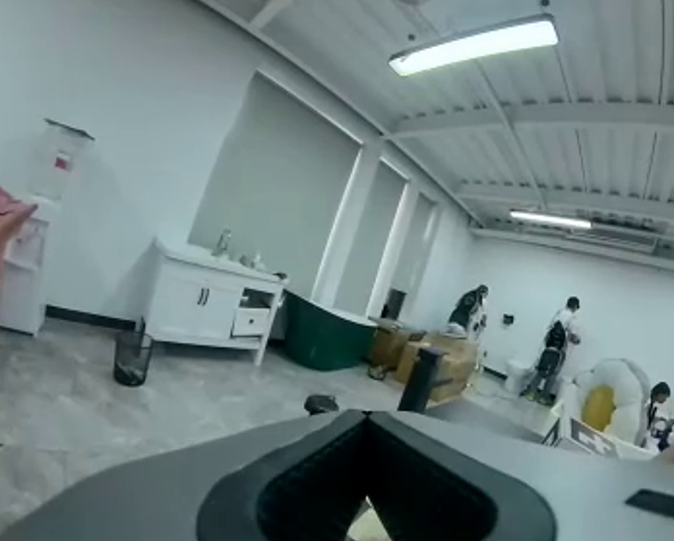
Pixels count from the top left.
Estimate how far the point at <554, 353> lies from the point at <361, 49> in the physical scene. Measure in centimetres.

449

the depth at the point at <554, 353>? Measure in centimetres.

340

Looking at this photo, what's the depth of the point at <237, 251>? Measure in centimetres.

286

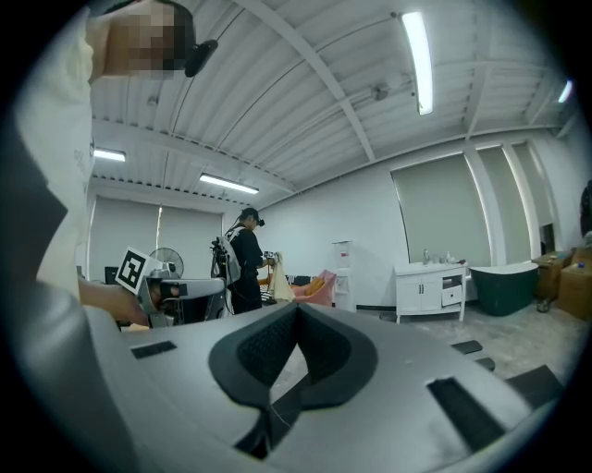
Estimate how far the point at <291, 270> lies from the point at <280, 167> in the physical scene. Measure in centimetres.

260

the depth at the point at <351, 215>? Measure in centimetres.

279

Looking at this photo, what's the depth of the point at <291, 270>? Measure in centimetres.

371

